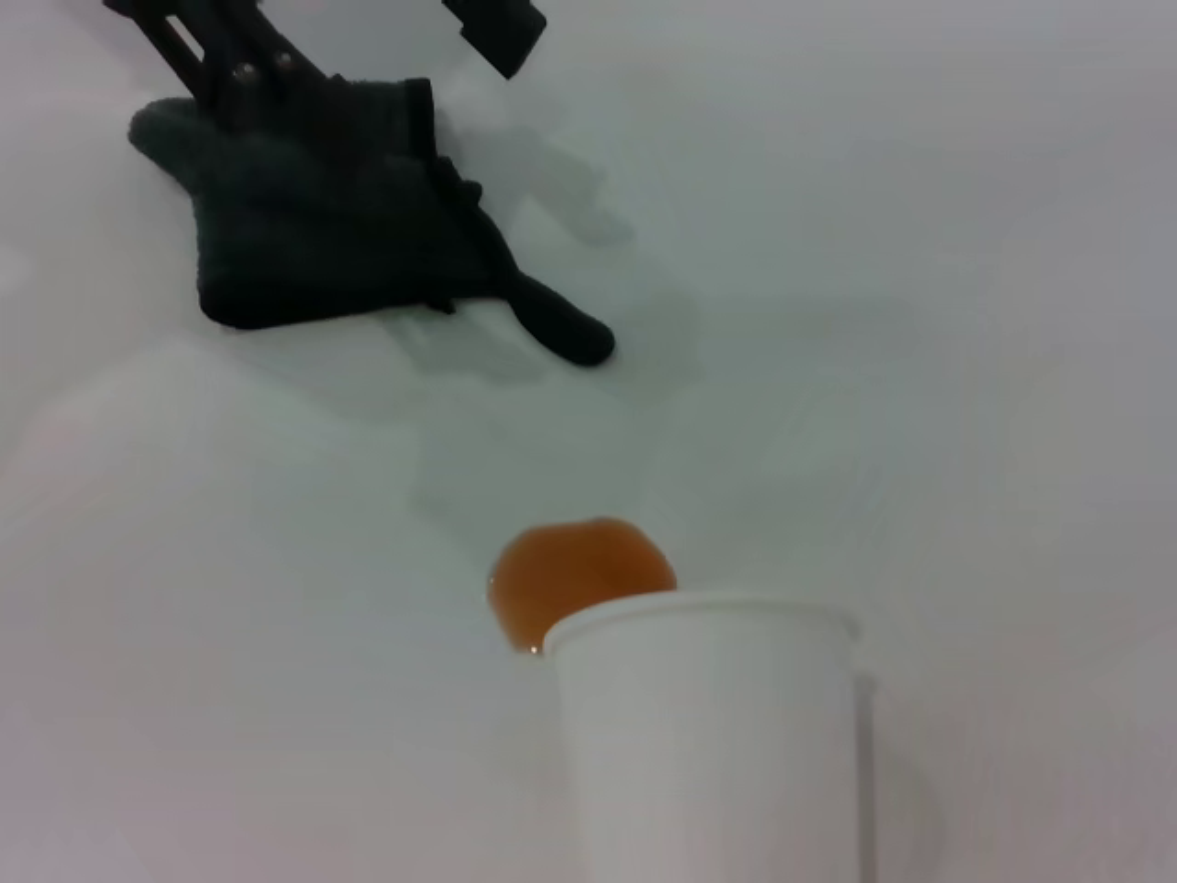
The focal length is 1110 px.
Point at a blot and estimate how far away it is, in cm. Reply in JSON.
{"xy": [582, 574], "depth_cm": 30.2}
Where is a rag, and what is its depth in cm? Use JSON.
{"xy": [324, 221], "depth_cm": 34.5}
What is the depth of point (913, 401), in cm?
33.5
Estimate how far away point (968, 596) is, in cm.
30.3
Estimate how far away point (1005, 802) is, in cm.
27.5
